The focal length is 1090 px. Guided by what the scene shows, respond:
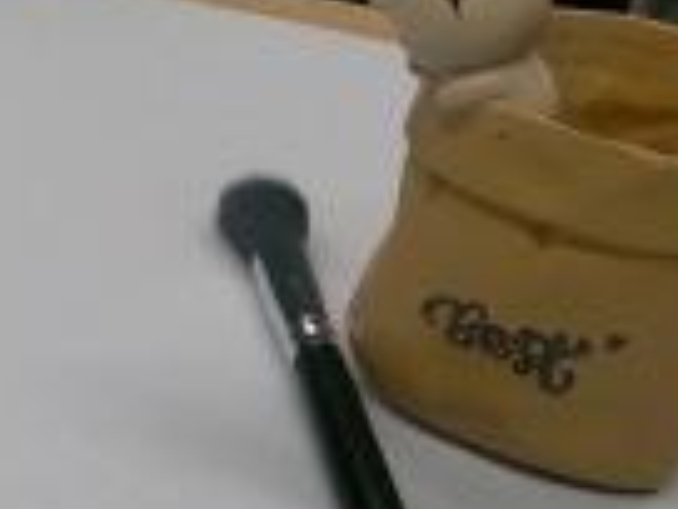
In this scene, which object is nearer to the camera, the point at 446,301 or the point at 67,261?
the point at 446,301

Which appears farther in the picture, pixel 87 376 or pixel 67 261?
pixel 67 261

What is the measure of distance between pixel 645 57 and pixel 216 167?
0.476 ft

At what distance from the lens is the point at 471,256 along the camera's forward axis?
21.3cm

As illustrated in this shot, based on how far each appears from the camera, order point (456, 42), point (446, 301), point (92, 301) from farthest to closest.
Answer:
point (92, 301) > point (446, 301) > point (456, 42)

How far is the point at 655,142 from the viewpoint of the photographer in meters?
0.25

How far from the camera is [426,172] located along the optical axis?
0.22 metres

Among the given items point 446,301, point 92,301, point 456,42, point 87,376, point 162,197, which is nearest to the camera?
point 456,42

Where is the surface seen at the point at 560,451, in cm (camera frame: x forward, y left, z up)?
(22.3, -4.4, -4.0)

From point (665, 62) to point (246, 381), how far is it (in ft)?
0.38

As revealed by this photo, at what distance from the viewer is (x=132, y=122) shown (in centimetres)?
37.1

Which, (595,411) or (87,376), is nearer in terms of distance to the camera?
(595,411)

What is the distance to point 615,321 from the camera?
0.21 meters

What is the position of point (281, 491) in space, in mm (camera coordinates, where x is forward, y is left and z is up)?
(222, 12, -49)

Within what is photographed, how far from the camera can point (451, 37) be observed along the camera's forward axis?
0.647 ft

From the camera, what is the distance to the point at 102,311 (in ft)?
0.89

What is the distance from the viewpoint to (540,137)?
0.20 meters

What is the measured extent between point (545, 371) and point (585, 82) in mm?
73

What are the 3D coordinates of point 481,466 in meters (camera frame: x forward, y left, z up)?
(0.234, -0.029, -0.045)

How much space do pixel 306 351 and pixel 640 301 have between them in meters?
0.07

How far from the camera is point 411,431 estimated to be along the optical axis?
0.24 m

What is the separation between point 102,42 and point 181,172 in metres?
0.12
